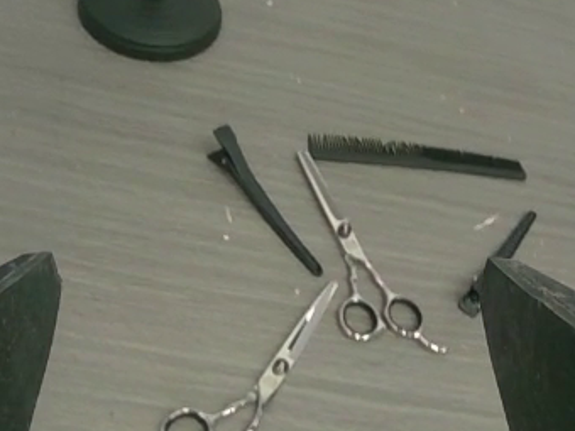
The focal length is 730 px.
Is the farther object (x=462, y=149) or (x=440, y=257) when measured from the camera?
(x=462, y=149)

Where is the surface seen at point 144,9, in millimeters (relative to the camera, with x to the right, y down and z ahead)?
(-107, -155, 539)

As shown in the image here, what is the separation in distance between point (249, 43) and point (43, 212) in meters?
0.222

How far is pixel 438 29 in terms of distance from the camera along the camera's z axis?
642 millimetres

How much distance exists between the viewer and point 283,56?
572mm

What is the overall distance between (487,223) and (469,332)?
9.3cm

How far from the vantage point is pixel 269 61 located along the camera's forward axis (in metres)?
0.564

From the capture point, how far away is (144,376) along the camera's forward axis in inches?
15.54

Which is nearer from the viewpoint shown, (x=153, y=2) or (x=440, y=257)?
(x=440, y=257)

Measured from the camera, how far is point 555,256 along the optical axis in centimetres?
51.9

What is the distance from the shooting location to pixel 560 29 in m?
0.692

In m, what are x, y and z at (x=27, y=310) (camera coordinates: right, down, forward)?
(-0.046, 0.017, 0.131)

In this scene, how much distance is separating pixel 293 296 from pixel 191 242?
2.77 inches

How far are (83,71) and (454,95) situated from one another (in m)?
0.293

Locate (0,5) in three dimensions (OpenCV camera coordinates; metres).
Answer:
(-0.212, -0.155, 0.529)

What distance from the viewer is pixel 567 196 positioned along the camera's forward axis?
21.97 inches

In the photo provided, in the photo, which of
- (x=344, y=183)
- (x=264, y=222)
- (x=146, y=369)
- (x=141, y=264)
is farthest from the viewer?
(x=344, y=183)

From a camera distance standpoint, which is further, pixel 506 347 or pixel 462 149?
pixel 462 149

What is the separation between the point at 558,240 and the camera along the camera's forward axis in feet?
1.734

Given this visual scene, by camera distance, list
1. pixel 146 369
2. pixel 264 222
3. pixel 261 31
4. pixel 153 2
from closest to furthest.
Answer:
pixel 146 369 → pixel 264 222 → pixel 153 2 → pixel 261 31

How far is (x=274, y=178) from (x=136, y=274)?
0.397ft

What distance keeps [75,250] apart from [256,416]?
0.142m

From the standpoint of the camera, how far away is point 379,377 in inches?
16.92
